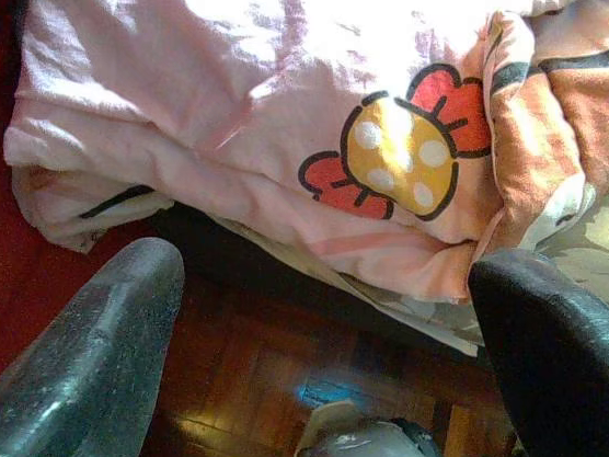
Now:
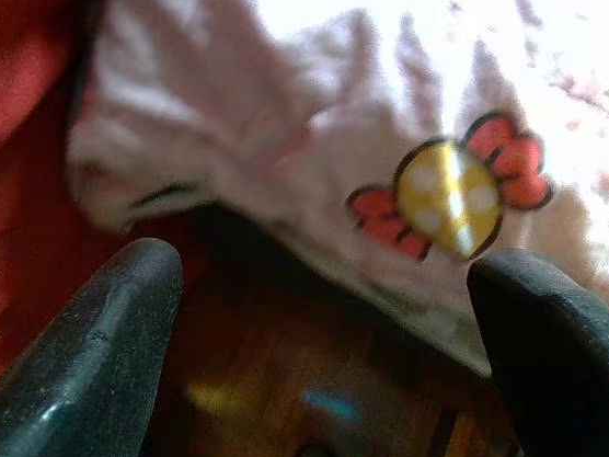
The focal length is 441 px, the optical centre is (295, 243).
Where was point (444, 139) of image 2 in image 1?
[385, 95]
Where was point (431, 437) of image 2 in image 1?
hidden
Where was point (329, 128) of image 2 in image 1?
[269, 97]
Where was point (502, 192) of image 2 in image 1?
[453, 143]
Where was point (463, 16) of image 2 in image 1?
out of view
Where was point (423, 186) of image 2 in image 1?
[370, 144]
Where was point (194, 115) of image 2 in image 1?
[132, 102]
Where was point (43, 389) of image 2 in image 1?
on the gripper
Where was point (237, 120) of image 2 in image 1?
[176, 102]
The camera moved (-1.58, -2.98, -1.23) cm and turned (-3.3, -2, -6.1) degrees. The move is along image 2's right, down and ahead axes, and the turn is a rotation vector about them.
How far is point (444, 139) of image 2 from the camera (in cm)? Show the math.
Same point in image 1: (385, 95)
Lens distortion: small
Corrected for the turn = (385, 95) rotated by (3.3, 2, 6.1) degrees = (420, 76)
Disparity in y = 76 - 139 = -63 px
Pixels from centre = 76 - 243 = -167 px
Depth = (focal length × move down - pixels from centre × move ahead) / disparity = (441 × (-2.98) - (-167) × (-1.23)) / (-63) = (-1314.18 - 205.41) / (-63) = -1519.59 / (-63) = 24.1 cm
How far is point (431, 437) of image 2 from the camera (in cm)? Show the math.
Same point in image 1: hidden, so can't triangulate
Estimated depth ≈ 61.2 cm
